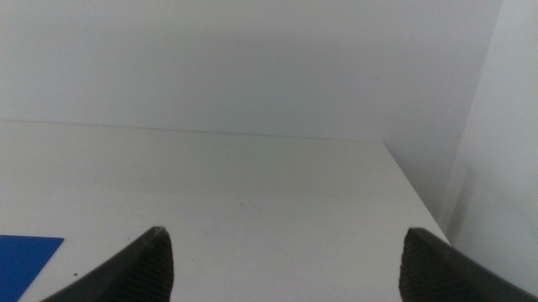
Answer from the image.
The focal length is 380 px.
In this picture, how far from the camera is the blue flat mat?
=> around 35.9 centimeters
